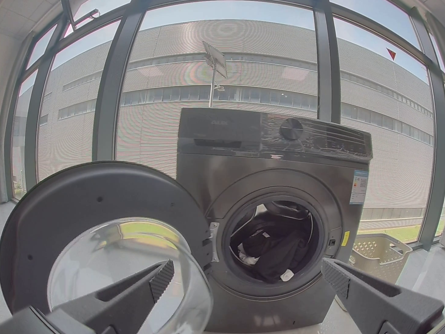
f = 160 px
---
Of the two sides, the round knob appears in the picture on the right.
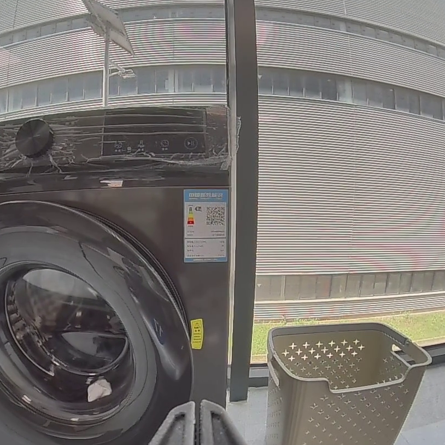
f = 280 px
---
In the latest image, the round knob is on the left.
